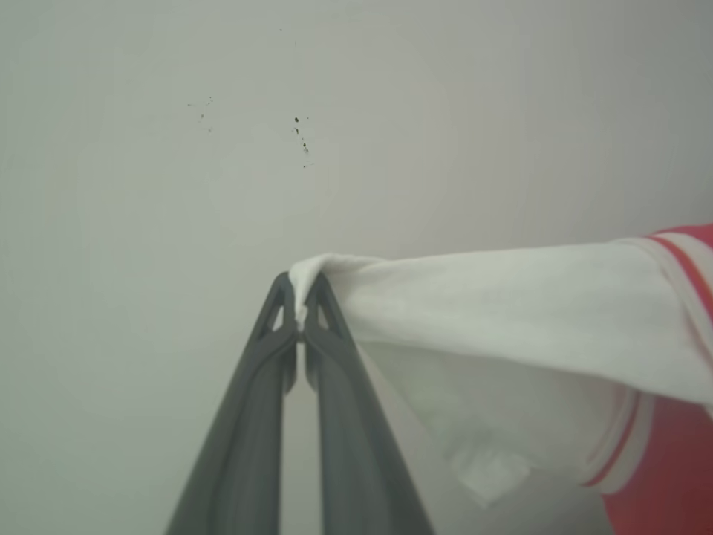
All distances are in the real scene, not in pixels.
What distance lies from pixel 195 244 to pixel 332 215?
0.546ft

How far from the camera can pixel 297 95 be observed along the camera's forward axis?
1.334 ft

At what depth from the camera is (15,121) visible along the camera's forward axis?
337 millimetres

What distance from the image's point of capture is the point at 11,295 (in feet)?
1.199

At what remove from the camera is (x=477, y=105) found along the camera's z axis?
41.2 centimetres

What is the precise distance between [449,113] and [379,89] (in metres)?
0.086

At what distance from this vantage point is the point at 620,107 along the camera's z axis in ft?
1.360

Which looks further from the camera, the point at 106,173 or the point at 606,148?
the point at 606,148

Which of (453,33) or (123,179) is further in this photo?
(453,33)

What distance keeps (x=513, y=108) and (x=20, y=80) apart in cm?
53.5

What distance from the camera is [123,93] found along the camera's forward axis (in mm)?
365

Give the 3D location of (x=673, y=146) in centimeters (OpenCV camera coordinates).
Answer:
(36.3, -13.9, 43.7)

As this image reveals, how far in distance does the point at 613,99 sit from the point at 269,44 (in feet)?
1.264

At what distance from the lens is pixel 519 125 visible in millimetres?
400

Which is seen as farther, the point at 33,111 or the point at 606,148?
the point at 606,148

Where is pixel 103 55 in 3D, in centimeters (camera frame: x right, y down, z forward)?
(-27.7, -23.4, 35.3)

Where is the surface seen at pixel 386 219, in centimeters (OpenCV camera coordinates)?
(3.3, -5.5, 42.0)

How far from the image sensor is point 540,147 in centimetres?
40.7

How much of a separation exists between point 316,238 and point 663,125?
16.36 inches

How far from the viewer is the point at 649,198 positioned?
445mm

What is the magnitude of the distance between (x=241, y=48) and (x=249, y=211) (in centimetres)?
18.4
